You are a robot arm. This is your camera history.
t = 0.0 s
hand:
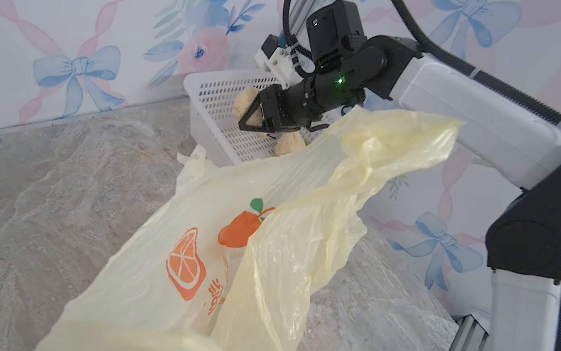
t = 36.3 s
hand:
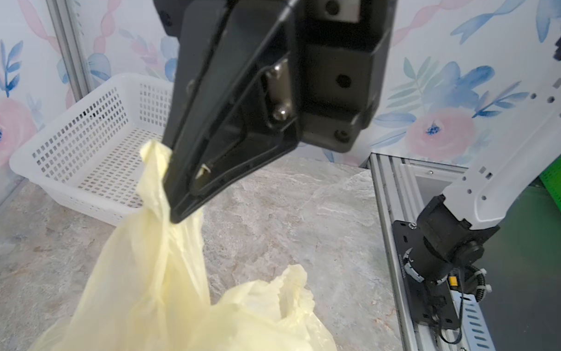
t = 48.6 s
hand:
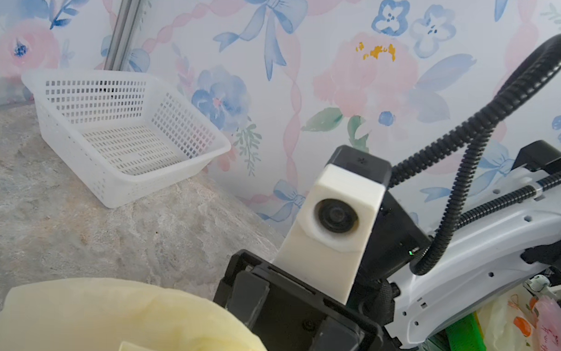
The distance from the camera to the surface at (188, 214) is 0.609 m.
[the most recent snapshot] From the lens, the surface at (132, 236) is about 0.480 m away.
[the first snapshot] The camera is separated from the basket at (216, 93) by 0.627 m.
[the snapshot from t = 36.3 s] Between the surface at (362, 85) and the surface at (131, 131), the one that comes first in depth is the surface at (362, 85).
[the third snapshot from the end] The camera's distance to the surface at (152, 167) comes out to 0.531 m.
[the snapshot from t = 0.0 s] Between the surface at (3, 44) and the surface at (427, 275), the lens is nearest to the surface at (3, 44).
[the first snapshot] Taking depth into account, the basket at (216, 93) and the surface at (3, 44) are 0.344 m apart.
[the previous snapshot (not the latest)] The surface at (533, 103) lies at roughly 0.404 m from the camera.
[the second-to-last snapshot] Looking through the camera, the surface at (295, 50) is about 0.127 m away.
